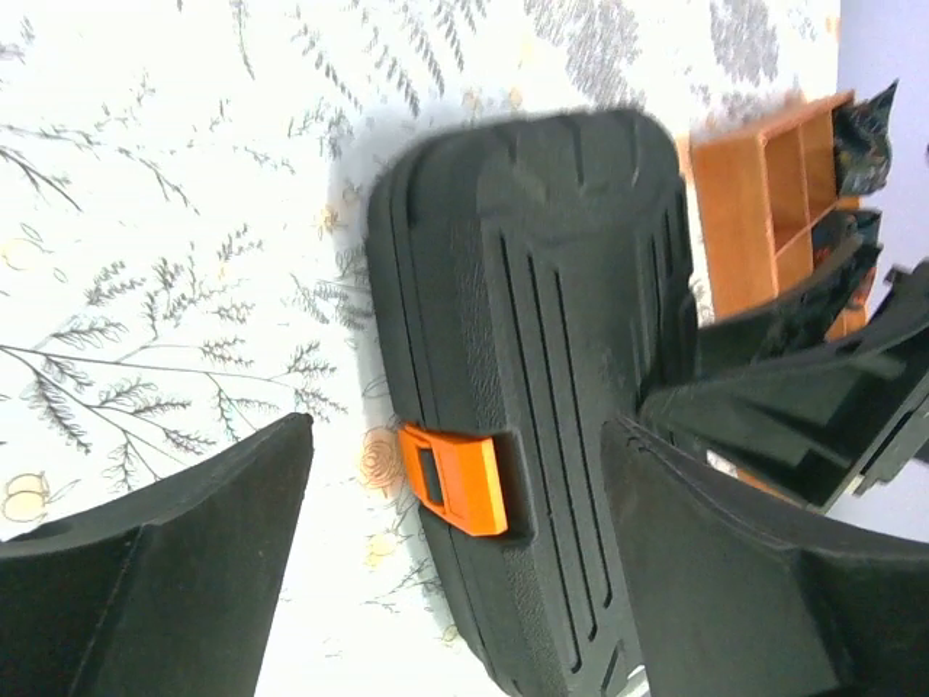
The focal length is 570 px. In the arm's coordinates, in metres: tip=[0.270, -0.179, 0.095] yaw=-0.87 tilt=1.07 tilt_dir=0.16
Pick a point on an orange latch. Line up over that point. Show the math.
Orange latch: at (453, 472)
Spot straight below the gripper: (301, 400)
Error right in the picture ≈ 0.035 m
Error up in the picture ≈ -0.025 m
Picture right, in the arm's axes = (cos(yaw), sin(yaw)) = (cos(-0.87), sin(-0.87)) = (0.645, -0.764)
Picture up, in the arm's axes = (-sin(yaw), cos(yaw)) = (0.764, 0.645)
Move = error right · picture right + error up · picture up = 0.035 · (0.645, -0.764) + (-0.025) · (0.764, 0.645) = (0.003, -0.043) m
Goal = tip + move = (0.270, -0.179) + (0.003, -0.043) = (0.273, -0.222) m
Distance to move = √(0.003² + (-0.043)²) = 0.043 m
Lined up to begin with (within 0.02 m)? 0.043 ≥ 0.02, so no
